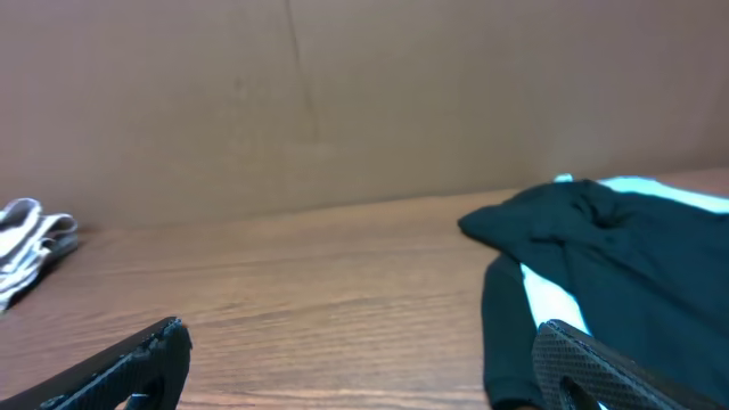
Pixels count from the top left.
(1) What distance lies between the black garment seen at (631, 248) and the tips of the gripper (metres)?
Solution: About 0.390 m straight-line.
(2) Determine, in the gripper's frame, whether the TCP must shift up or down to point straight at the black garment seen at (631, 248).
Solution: It's down in the gripper's frame.
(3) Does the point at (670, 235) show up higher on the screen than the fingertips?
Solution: Yes.
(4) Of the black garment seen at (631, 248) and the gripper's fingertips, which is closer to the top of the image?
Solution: The black garment seen at (631, 248) is nearer the top of the image than the gripper's fingertips.
